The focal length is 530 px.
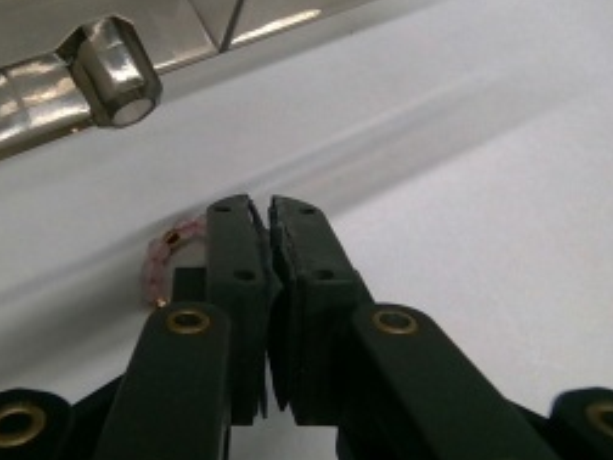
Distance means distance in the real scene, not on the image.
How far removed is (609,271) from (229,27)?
0.372ft

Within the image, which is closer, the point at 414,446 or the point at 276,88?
the point at 414,446

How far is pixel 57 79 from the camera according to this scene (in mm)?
61

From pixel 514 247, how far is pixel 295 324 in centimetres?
7.4

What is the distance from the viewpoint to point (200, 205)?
11.2cm

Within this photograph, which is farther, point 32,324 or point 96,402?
point 32,324

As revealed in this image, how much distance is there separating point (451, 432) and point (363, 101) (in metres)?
0.094

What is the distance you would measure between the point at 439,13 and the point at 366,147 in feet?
0.169

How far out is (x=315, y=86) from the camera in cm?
13.2

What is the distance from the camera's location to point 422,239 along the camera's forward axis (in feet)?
0.418

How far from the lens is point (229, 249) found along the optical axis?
3.40 inches

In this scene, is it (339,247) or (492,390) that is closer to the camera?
(492,390)

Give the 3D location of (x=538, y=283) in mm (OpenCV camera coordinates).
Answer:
(54, 13, 134)

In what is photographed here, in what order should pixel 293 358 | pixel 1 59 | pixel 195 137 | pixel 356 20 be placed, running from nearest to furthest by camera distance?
pixel 1 59, pixel 293 358, pixel 195 137, pixel 356 20

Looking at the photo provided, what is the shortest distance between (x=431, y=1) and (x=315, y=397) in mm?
120

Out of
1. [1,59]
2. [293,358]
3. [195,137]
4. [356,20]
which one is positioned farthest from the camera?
[356,20]

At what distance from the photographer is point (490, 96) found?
0.492 ft

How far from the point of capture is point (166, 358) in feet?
0.209

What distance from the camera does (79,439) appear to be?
2.31 inches

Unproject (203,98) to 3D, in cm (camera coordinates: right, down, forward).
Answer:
(-2.4, -3.0, 12.1)

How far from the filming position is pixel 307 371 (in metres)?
0.082

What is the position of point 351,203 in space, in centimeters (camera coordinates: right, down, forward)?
(1.0, -0.6, 12.4)
